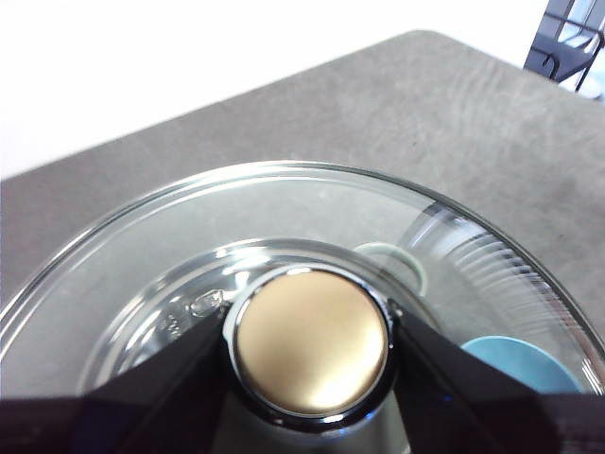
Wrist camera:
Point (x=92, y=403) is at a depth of 6.3 cm.
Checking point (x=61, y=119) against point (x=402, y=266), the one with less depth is point (x=402, y=266).
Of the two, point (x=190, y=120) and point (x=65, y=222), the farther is point (x=190, y=120).
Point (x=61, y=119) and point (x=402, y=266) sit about 54.9 cm from each other.
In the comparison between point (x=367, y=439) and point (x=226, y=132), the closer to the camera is point (x=367, y=439).
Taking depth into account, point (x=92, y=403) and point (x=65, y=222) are 54.0 cm apart.
